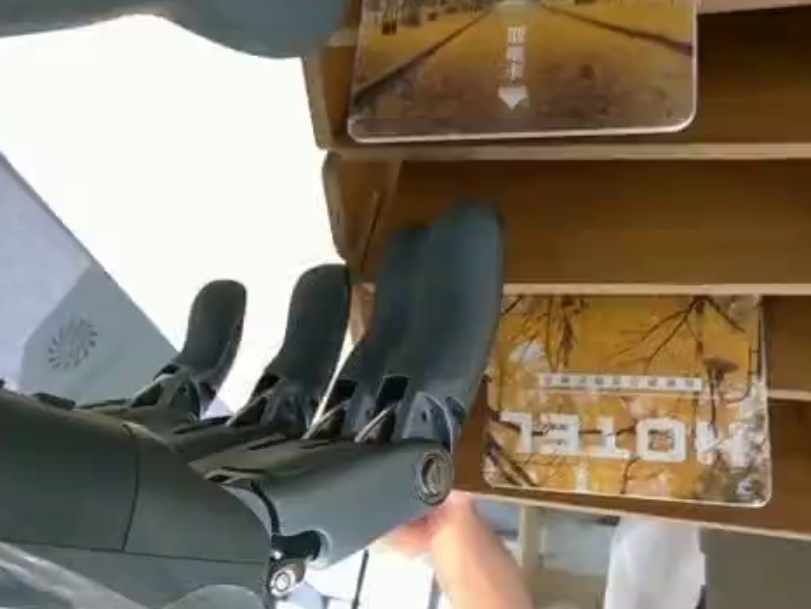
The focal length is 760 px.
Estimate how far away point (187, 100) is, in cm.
29.0
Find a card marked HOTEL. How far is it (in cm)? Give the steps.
Pixel: (636, 399)
Edge pixels: (491, 401), (766, 401)
Size in pixels = 766 - 491 = 275 px
True size ≈ 5.1 cm
Distance = focal length * true size / size in pixels = 760 * 5.1 / 275 = 14.1 cm
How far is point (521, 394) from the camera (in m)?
0.152
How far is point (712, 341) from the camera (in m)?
0.144
